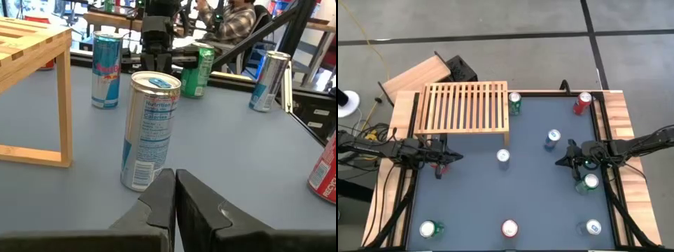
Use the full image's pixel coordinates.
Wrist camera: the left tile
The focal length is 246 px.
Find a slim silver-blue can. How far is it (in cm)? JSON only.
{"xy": [150, 129], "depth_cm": 26.2}
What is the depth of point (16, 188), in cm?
27.2
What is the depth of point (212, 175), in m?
0.341
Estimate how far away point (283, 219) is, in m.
0.288
